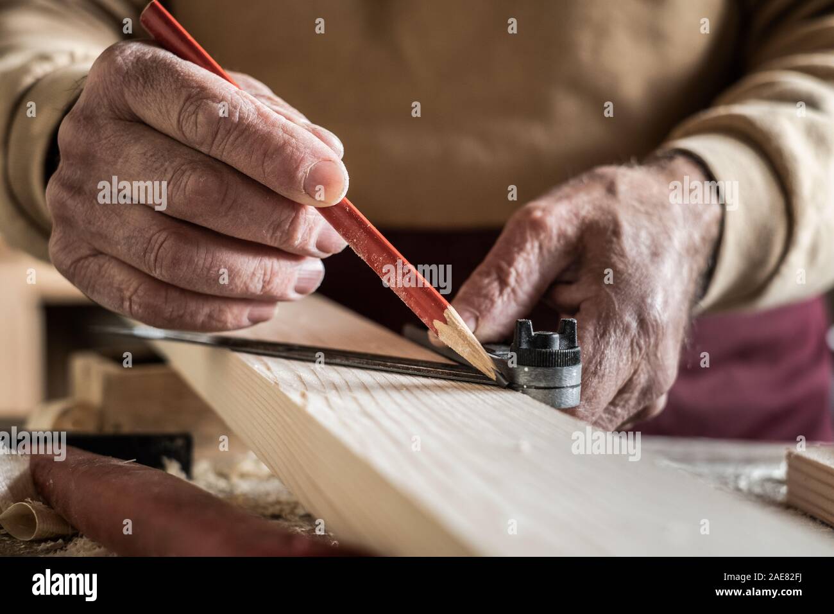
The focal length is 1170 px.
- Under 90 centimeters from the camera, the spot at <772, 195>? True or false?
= true
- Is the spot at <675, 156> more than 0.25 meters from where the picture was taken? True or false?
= true
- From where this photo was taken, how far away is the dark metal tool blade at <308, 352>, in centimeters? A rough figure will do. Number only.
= 42
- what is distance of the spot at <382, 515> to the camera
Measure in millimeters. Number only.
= 290
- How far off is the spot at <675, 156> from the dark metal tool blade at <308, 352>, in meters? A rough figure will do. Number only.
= 0.18
